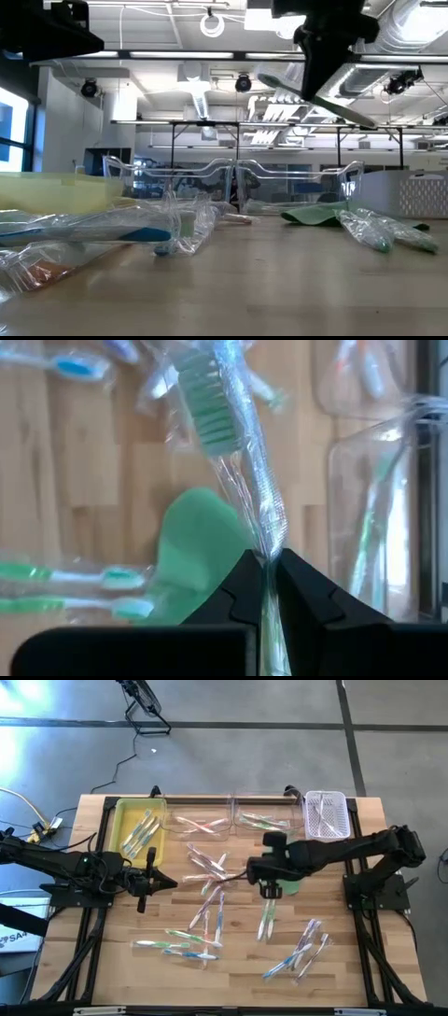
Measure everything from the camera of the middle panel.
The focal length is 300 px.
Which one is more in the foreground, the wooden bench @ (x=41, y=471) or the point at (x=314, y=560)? The wooden bench @ (x=41, y=471)
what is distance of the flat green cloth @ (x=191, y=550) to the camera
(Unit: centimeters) 25.7 cm
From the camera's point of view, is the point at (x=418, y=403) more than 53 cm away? Nope
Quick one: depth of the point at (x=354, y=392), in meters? 0.328 m
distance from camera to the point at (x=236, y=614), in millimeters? 61 mm
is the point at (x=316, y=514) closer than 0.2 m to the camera Nope
